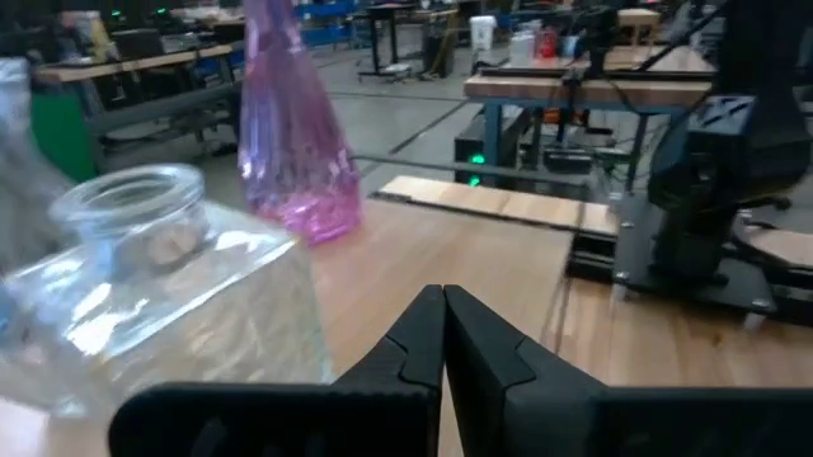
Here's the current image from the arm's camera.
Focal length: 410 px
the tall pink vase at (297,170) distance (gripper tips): 5.6 inches
